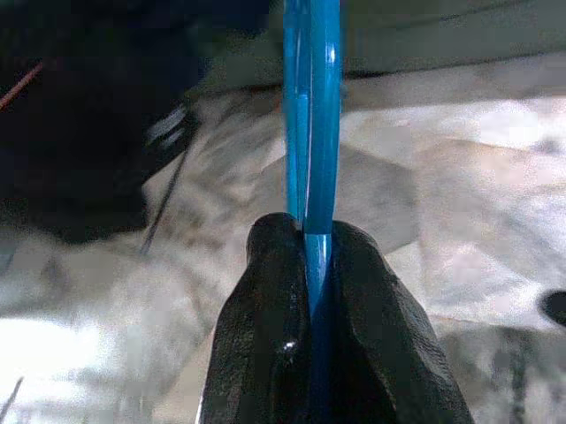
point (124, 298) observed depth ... 1.069 m
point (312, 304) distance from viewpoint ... 0.073 m
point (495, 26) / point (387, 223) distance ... 0.506 m
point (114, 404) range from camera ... 0.916 m
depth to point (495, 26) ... 0.800 m
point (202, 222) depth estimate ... 1.071 m
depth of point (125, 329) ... 1.014 m
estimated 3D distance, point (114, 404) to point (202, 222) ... 0.525 m
